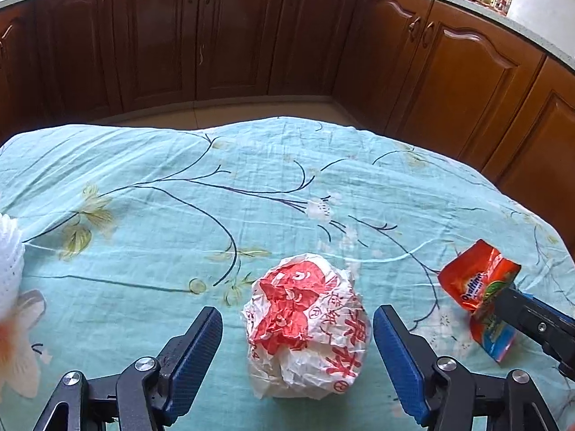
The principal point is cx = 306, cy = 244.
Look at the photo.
Input: Estimate where the wrapper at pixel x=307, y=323 is relative to the camera in 3D, returning x, y, z in inches with axes x right, y down, z forward.
Output: (0.2, 1.3, 4.1)
